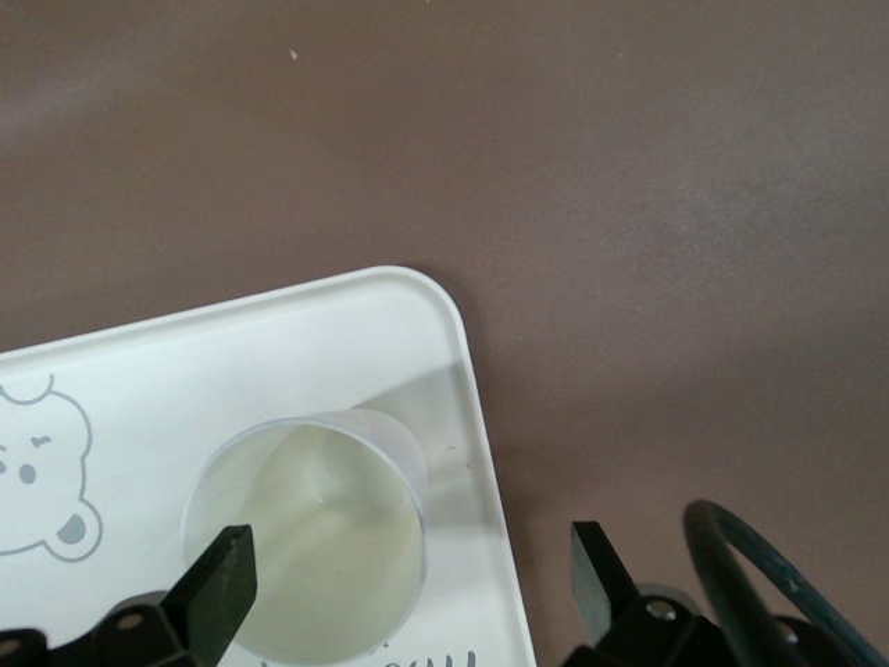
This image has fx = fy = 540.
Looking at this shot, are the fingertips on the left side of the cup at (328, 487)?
No
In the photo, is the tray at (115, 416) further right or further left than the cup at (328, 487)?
Left
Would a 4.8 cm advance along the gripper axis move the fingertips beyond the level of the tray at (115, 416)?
No
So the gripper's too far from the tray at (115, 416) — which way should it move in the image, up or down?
Up
